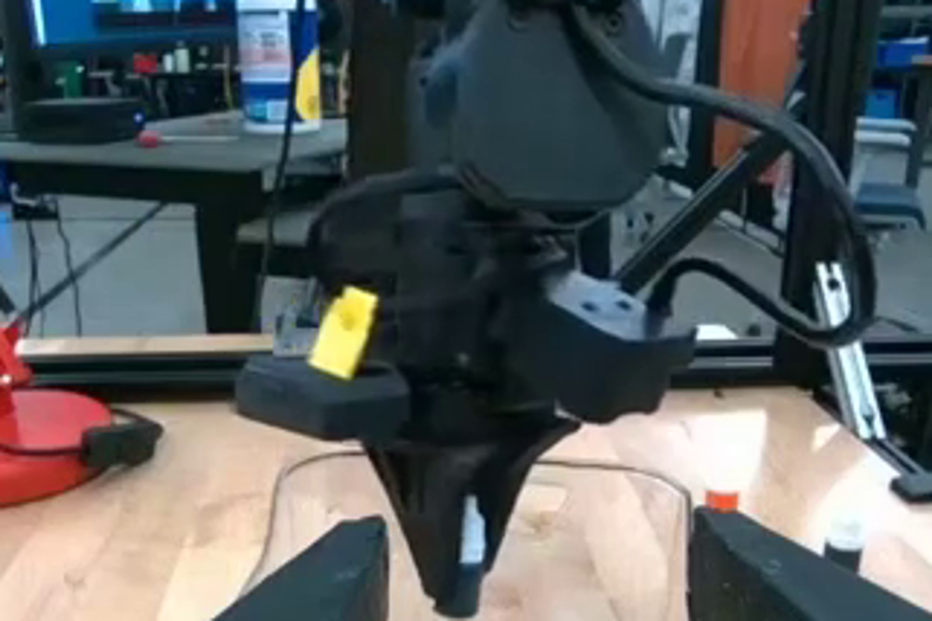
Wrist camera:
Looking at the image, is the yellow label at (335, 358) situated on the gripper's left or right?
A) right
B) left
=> B
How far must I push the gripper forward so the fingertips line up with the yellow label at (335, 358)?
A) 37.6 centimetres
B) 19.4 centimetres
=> B
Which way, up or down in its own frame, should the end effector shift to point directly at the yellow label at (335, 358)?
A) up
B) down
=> B
